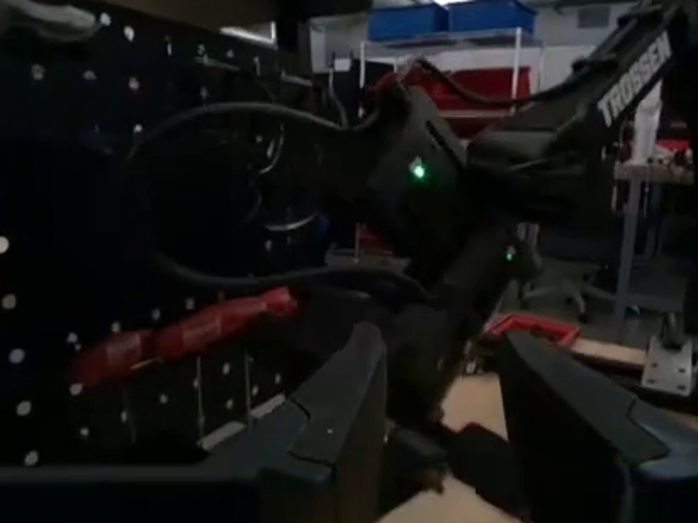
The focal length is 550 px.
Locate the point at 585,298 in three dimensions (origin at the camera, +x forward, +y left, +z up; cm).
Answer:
(347.2, -154.9, -23.9)

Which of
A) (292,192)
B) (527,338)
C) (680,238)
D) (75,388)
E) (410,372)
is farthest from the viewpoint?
(680,238)

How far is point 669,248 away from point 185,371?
3.633 meters

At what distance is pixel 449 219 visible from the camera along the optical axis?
0.917 feet

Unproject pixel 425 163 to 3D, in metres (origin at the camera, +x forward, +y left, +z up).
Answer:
(0.265, -0.038, 0.048)

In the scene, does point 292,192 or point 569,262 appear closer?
point 292,192

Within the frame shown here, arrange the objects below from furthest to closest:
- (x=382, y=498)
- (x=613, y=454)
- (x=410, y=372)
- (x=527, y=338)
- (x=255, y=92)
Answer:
(x=255, y=92), (x=382, y=498), (x=410, y=372), (x=527, y=338), (x=613, y=454)

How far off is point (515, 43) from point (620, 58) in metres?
3.454

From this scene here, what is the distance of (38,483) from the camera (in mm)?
37

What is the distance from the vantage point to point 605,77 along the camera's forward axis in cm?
34.3

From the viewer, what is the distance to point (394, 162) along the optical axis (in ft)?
0.844

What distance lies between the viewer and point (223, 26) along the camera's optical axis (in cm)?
46.8

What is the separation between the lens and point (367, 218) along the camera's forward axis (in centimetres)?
26.9

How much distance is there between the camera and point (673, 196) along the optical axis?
324.5cm

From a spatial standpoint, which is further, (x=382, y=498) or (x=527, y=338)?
(x=382, y=498)

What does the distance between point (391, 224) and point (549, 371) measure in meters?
0.188

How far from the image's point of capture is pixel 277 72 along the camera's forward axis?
496mm

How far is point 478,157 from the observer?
13.00 inches

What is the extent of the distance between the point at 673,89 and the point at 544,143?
23.8 cm

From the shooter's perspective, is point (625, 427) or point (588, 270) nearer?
point (625, 427)

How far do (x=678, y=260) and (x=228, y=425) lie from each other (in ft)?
11.817

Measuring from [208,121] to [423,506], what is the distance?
344 millimetres

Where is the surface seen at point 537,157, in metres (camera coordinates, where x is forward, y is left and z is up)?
(0.299, -0.106, 0.059)
